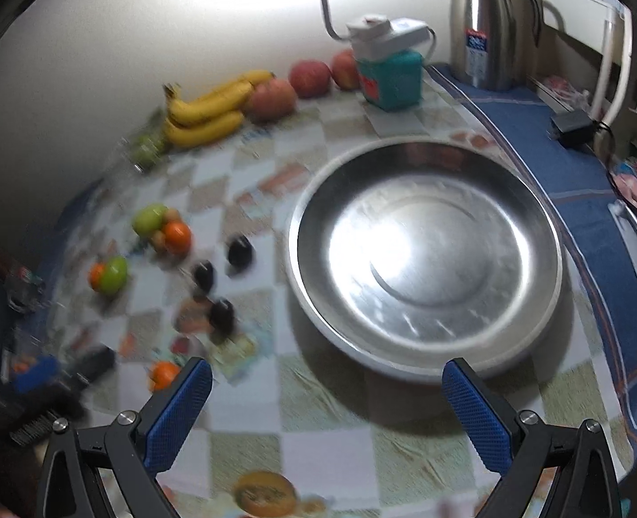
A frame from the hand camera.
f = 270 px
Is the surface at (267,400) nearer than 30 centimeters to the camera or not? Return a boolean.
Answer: True
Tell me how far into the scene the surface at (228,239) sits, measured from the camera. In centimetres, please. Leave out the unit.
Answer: 28.6
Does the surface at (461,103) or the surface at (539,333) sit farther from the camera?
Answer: surface at (461,103)
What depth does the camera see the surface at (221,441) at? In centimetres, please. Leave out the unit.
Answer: 17.5
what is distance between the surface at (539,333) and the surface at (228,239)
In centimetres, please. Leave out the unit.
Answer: 29.8
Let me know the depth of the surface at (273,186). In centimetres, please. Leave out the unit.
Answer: 31.2
